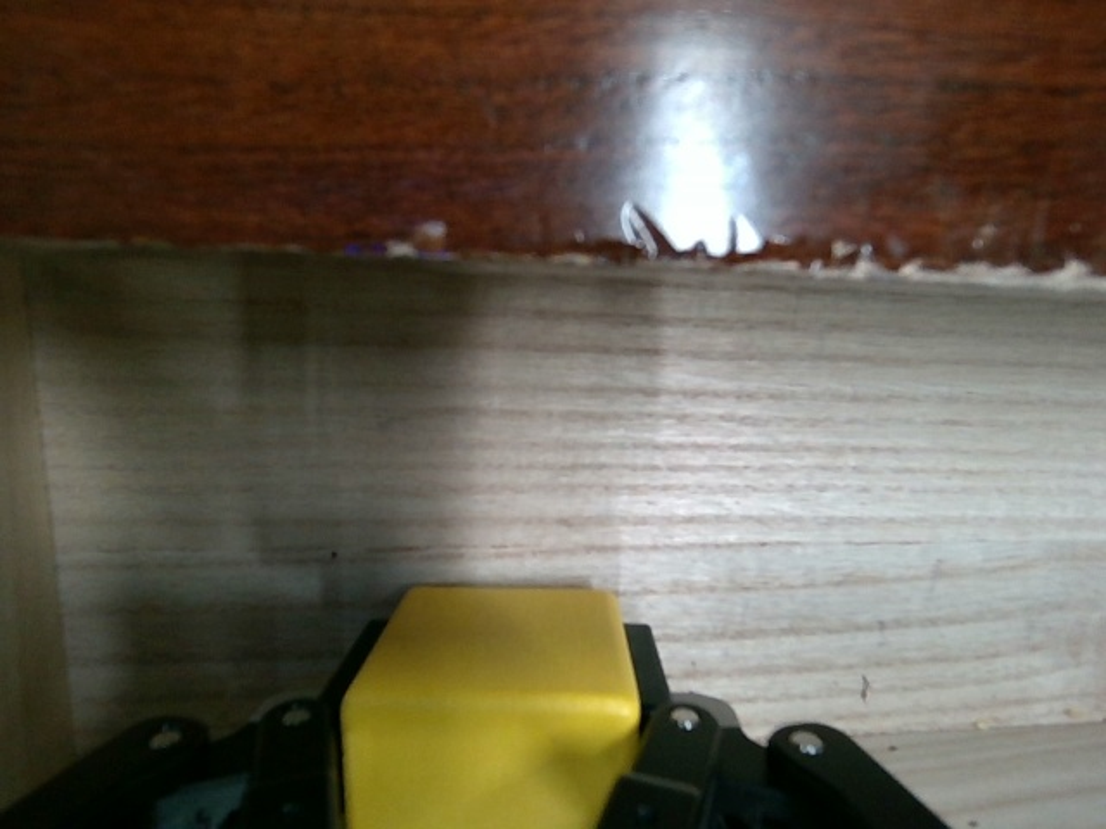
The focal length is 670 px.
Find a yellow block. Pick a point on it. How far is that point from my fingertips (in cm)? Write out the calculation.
Where the fingertips would meet: pixel (513, 660), depth ≈ 16.4 cm
Yellow block: pixel (493, 708), depth ≈ 11.4 cm
Ahead = object depth − fingertip depth = 11.4 − 16.4 = -5.0 cm
Right of the fingertips ≈ 0.0 cm
Down from the fingertips ≈ -1.0 cm
Distance = √(ahead² + right² + down²) = √((-5.0)² + 0.0² + (-1.0)²) = 5.1 cm
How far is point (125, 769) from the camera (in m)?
0.100
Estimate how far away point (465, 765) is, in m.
0.114
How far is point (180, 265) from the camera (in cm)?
14.5
